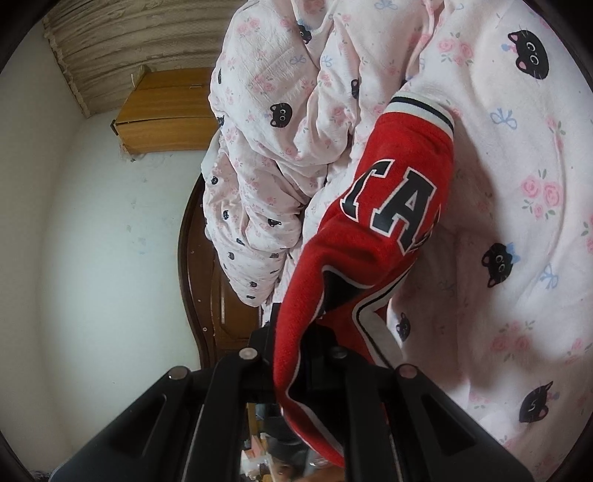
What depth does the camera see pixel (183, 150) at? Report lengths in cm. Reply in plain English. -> 166.8 cm, roughly.
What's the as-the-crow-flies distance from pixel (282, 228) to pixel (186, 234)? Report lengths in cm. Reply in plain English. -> That's roughly 122.6 cm.
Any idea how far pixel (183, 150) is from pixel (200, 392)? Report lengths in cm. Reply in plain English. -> Straight line: 204.0 cm.
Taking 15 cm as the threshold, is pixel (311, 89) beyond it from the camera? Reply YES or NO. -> YES
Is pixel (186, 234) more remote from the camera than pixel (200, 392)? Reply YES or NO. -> YES
